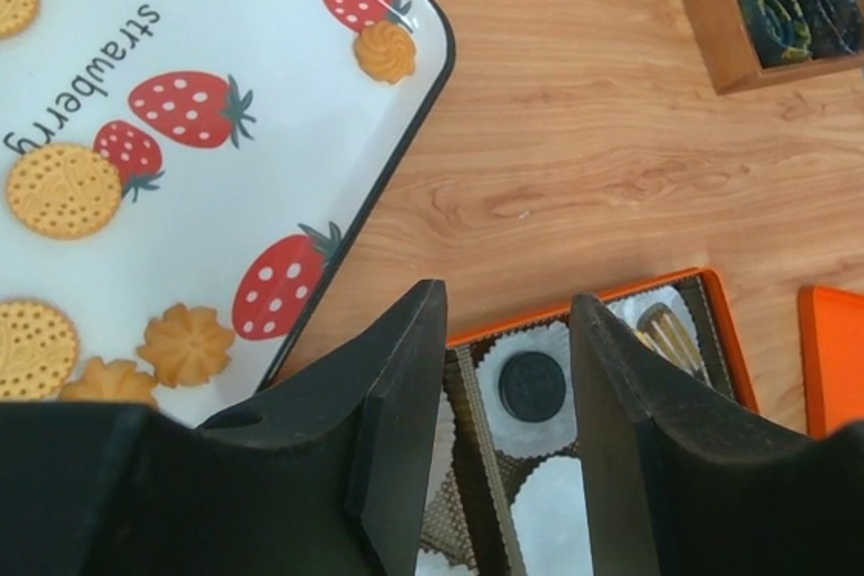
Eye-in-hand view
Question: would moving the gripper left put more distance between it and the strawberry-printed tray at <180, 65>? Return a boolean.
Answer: false

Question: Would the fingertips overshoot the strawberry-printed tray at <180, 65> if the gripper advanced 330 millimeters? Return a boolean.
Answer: true

